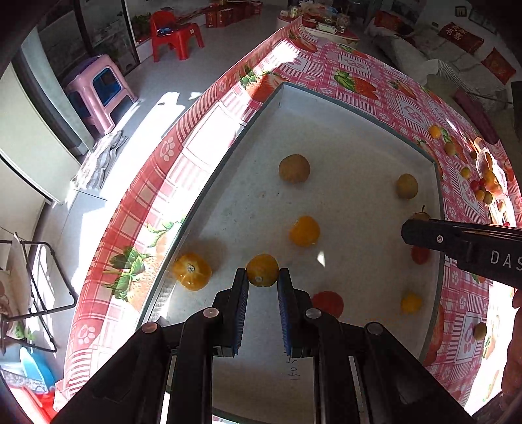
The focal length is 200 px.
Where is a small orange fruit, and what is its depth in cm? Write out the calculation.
Pixel: (261, 270)
Endpoints: (262, 253), (262, 286)
Size in the image = 286 − 253 = 33 px
Physical size ≈ 2.0 cm
Distance = focal length × physical size ÷ size in the image = 200 × 2.0 ÷ 33 = 12.1 cm
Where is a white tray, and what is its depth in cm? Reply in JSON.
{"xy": [365, 137], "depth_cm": 19.8}
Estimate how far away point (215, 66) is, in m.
1.162
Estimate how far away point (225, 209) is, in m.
0.157
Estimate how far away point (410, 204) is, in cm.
17.8
